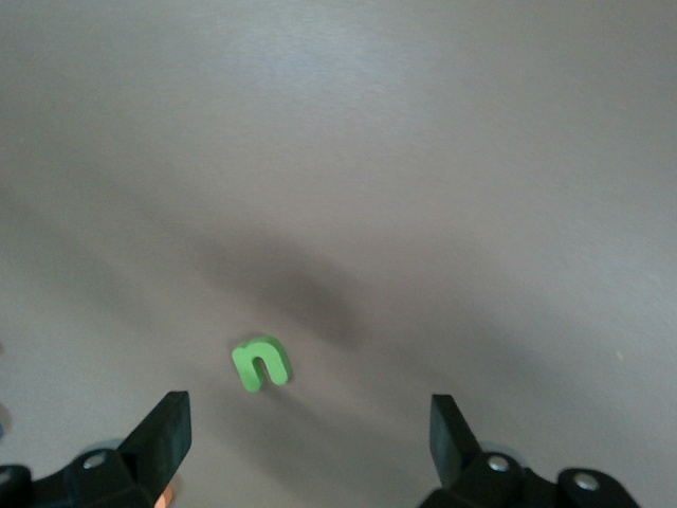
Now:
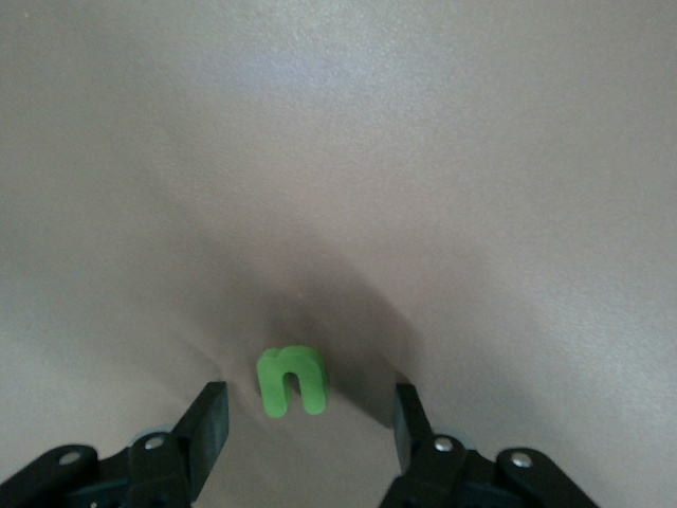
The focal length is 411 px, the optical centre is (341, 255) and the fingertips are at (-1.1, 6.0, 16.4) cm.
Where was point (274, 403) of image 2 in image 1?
[250, 381]
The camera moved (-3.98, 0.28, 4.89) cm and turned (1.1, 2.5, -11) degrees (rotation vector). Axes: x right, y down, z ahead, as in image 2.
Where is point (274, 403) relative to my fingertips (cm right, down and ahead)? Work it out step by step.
Same point in image 1: (250, 381)
Lens distortion: small
Without the rotation = (250, 381) rotated by (-1.1, -2.5, 11) degrees = (207, 369)
Disparity in x = 207 - 274 = -67 px
Pixels from centre = 207 - 341 = -134 px
Depth = (focal length × move right - pixels from centre × move ahead) / disparity = (411 × (-3.98) - (-134) × 4.89) / (-67) = (-1635.78 - (-655.26)) / (-67) = -980.52 / (-67) = 14.6 cm
Right of the camera = (x - centre x) × depth / focal length = (274 - 341) × 14.6 / 411 = -2.4 cm
Down from the camera = (y - centre y) × depth / focal length = (403 - 255) × 14.6 / 411 = 5.3 cm
Offset = (right, down, depth) - fingertips = (-2.4, 5.3, 14.6) - (-1.1, 6.0, 16.4) = (-1.3, -0.7, -1.8) cm
Between the fingers? yes
